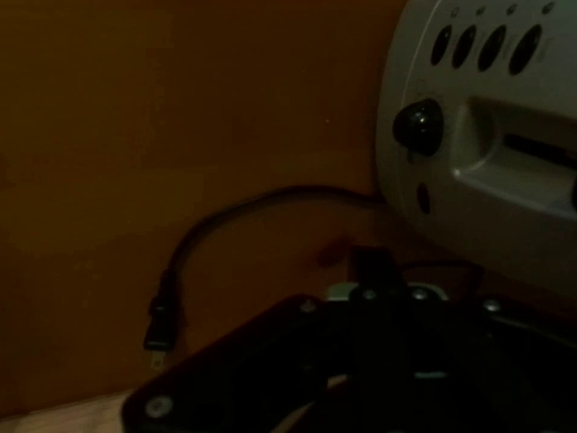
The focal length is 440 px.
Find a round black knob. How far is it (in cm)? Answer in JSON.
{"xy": [419, 121], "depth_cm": 19.7}
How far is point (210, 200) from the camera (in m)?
0.26
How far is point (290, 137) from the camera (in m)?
0.26
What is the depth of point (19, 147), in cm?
22.0
